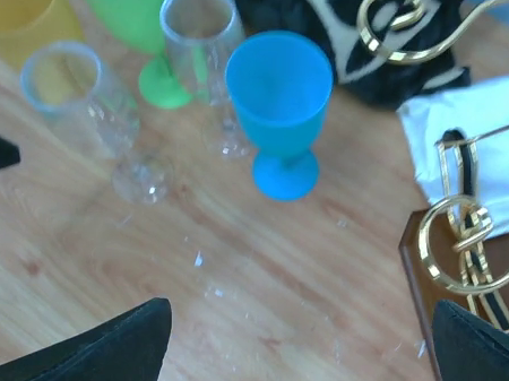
**If the arm on the image's right takes whichever of the two is further right, which does it take, the green goblet or the blue cup? Format: JSON**
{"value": "the blue cup"}

**Moving a pointer rightward across the image, is the blue cup reached after the green goblet? Format: JSON**
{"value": "yes"}

